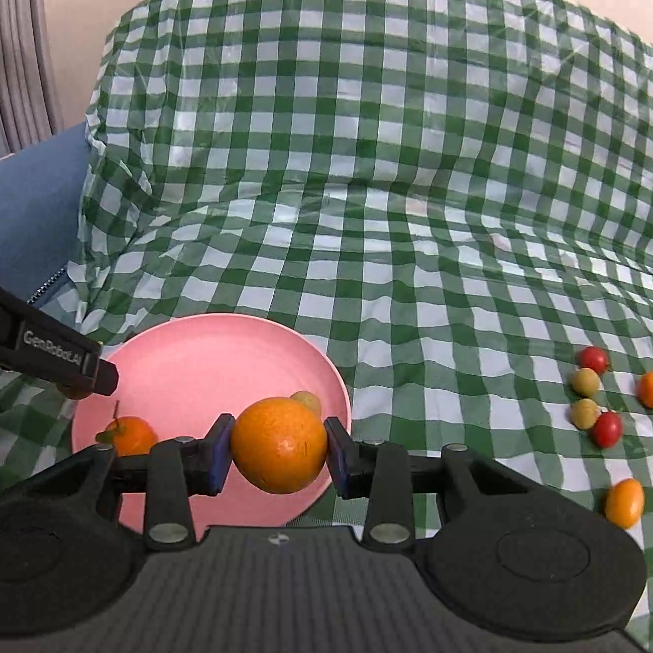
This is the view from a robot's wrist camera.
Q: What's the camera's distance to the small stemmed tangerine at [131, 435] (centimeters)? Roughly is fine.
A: Around 23 centimeters
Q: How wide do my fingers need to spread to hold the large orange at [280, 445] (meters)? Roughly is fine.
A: Around 0.03 meters
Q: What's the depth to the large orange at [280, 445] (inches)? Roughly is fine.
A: Around 5 inches
